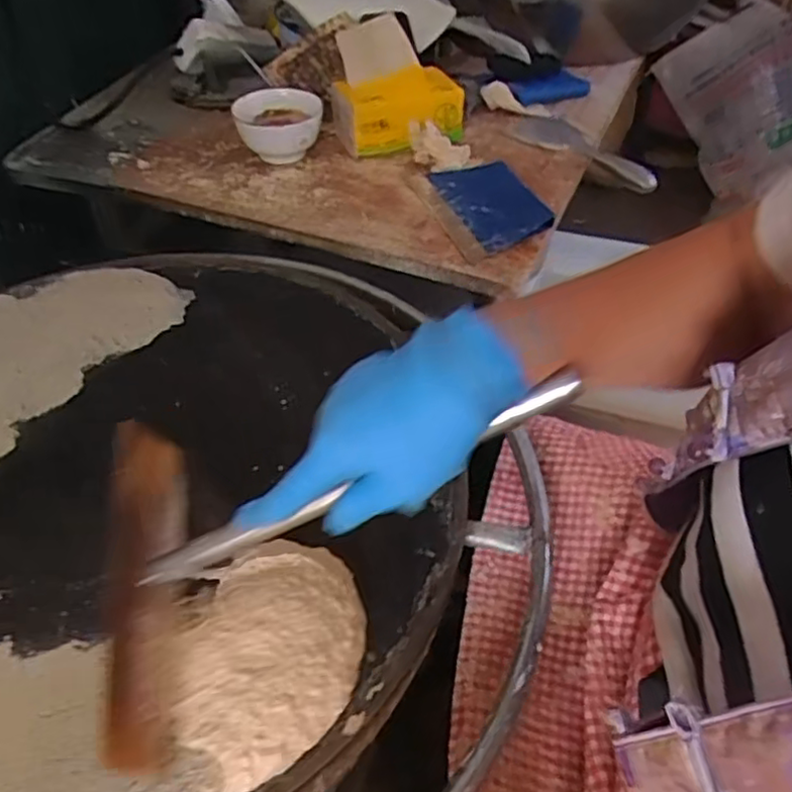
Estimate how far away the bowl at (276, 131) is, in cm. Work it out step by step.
Edge pixels: (231, 114), (323, 114)
Physical size ≈ 12.5 cm
Size in pixels = 323 − 231 = 92 px
Focal length ≈ 660 px
Distance = focal length × physical size ÷ size in pixels = 660 × 12.5 ÷ 92 = 89.7 cm
